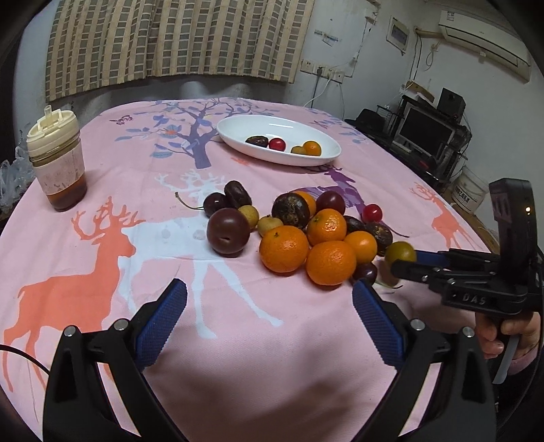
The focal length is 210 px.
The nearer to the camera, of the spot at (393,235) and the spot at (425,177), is the spot at (393,235).
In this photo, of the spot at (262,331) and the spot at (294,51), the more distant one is the spot at (294,51).
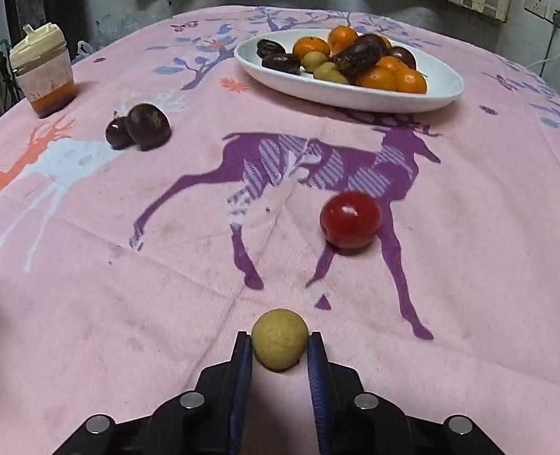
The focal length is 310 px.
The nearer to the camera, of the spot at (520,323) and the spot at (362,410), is the spot at (362,410).
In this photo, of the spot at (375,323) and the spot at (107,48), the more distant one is the spot at (107,48).
